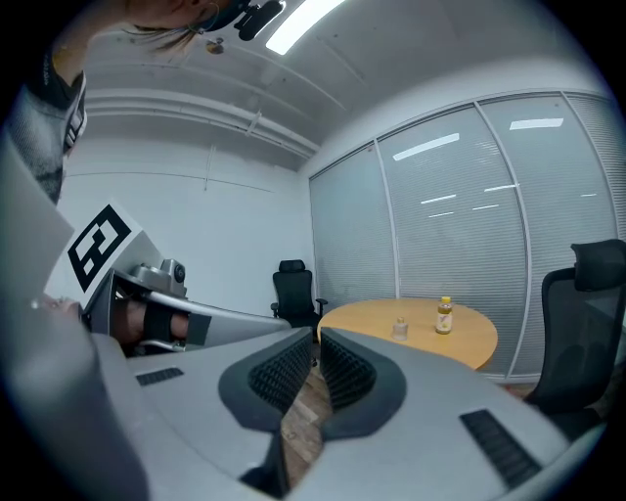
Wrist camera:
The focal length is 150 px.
Which one is farther, camera-wise: the spot at pixel <295, 171> or the container at <400, 327>?
Answer:
the spot at pixel <295, 171>
Which one is farther, camera-wise: the spot at pixel <229, 211> or the spot at pixel <307, 201>?
Answer:
the spot at pixel <307, 201>
Which one is farther, camera-wise: the spot at pixel <340, 117> or the spot at pixel <378, 135>?
Answer:
the spot at pixel <340, 117>
Camera distance of the spot at pixel <189, 182>?
Answer:
1.26 m
What's the z-distance of the spot at pixel <410, 236> from the camera?
Answer:
1.15 m
distance from the spot at pixel <340, 117> to the container at <400, 327>?
Answer:
2.42 m
